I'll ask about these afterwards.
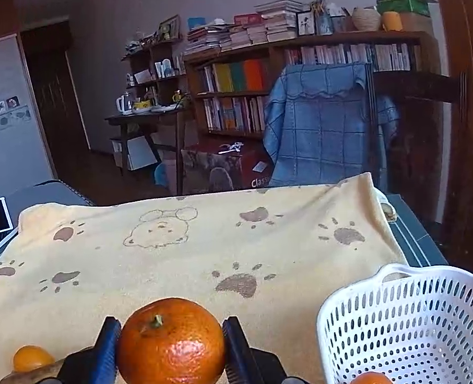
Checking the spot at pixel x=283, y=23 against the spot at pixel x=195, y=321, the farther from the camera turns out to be the spot at pixel x=283, y=23.
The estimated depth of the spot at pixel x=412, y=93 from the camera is 100 centimeters.
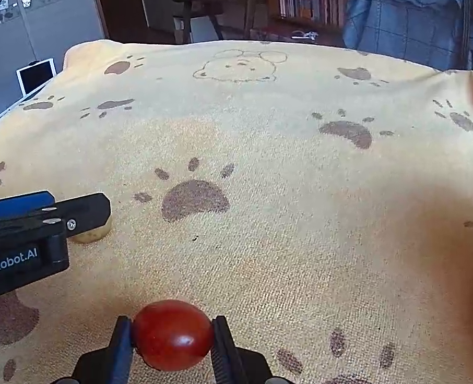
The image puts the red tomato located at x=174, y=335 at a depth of 10 centimeters.
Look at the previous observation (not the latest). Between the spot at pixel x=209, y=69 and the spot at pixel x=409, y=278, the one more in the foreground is the spot at pixel x=409, y=278.
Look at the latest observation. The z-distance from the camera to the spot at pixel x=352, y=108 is 29 centimeters.
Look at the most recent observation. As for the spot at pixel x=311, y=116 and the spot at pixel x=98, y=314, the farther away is the spot at pixel x=311, y=116.
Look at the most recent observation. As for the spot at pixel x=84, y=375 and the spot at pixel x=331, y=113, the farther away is the spot at pixel x=331, y=113.
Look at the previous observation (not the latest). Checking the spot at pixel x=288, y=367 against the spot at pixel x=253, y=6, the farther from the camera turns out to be the spot at pixel x=253, y=6.
